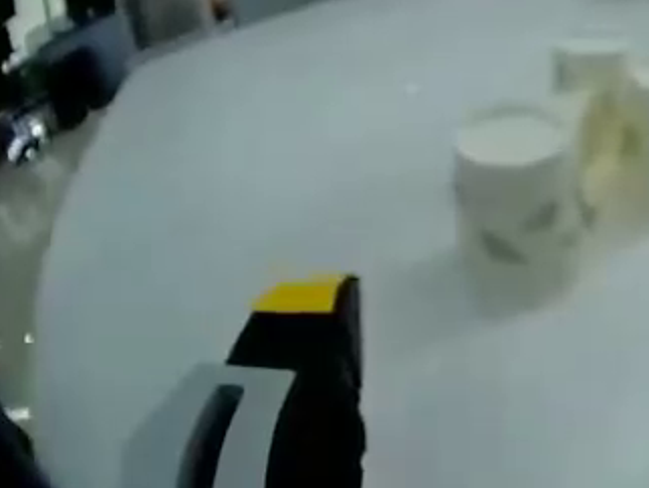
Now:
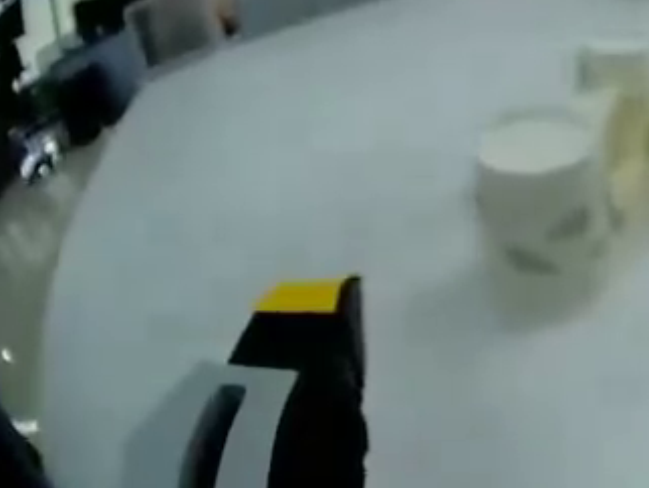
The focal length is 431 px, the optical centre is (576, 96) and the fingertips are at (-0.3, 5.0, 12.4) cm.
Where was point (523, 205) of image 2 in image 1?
[500, 196]
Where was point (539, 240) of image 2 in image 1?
[513, 231]
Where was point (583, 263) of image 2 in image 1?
[555, 252]
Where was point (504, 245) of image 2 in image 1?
[480, 234]
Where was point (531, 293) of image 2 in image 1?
[508, 283]
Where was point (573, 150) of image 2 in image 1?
[546, 146]
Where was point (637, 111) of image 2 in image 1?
[613, 111]
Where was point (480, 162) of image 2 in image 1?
[459, 153]
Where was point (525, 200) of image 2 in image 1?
[501, 192]
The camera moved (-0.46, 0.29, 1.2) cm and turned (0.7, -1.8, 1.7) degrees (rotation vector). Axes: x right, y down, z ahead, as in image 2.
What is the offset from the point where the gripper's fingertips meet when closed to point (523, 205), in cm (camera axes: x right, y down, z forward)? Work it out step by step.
Match in image 1: (500, 196)
Lens distortion: small
With the camera's turn undone = (500, 196) rotated by (-0.7, 1.8, -1.7) degrees = (517, 203)
Parallax in x = 517 − 523 = -6 px, too small to triangulate
Depth ≈ 16.0 cm
Right of the camera ≈ -2.0 cm
Down from the camera ≈ 4.2 cm
From the fingertips = (right, down, depth) − fingertips = (-2.0, 4.2, 16.0) − (-0.3, 5.0, 12.4) = (-1.7, -0.8, 3.6) cm
Is that point where the fingertips would close? no
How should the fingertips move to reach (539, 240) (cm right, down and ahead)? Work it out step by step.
Match in image 1: (513, 231)
Lens distortion: small
With the camera's turn undone = (513, 231) rotated by (-0.7, 1.8, -1.7) degrees = (531, 238)
Parallax in x = 531 − 539 = -8 px, too small to triangulate
Depth ≈ 16.6 cm
Right of the camera ≈ -1.5 cm
Down from the camera ≈ 5.8 cm
From the fingertips = (right, down, depth) − fingertips = (-1.5, 5.8, 16.6) − (-0.3, 5.0, 12.4) = (-1.2, 0.8, 4.2) cm
Is that point where the fingertips would close? no
